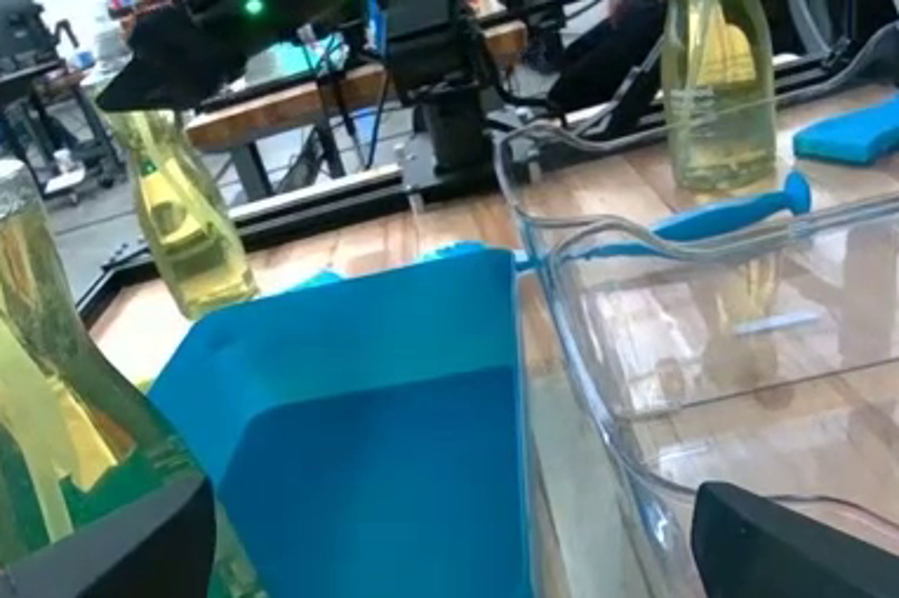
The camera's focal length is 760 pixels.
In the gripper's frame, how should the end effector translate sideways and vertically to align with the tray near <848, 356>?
right by 20.2 centimetres / down by 5.3 centimetres
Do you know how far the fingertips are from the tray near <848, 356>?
32.4 centimetres
